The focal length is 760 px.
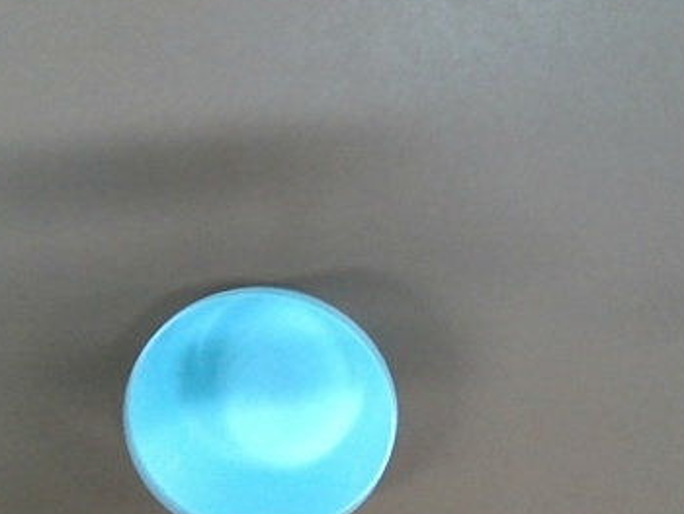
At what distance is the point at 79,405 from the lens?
373 millimetres

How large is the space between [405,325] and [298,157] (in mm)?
95

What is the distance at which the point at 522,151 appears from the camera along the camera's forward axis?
34.6 centimetres

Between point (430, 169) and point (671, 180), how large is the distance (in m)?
0.110

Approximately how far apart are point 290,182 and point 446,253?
80 millimetres

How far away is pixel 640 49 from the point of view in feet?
1.104

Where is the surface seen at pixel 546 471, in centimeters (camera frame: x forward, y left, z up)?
(38.1, -10.4, -10.9)

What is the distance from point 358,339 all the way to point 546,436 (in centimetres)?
11.7

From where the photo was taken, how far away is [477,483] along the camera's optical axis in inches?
15.07

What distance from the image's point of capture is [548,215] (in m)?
0.353

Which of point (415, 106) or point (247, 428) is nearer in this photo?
point (415, 106)

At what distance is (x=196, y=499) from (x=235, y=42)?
0.209 meters

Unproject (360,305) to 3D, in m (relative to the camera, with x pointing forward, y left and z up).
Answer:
(0.363, -0.009, -0.024)

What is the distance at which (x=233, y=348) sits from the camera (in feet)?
1.197

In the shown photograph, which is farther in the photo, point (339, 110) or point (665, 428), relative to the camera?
point (665, 428)

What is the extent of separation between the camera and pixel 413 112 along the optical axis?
1.123 feet

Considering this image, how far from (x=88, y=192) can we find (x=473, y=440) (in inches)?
8.75

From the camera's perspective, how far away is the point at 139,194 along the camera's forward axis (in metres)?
0.350

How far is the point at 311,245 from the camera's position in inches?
13.99

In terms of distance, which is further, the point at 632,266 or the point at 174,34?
the point at 632,266

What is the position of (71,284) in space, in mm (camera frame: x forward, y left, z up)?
(359, 130, -13)
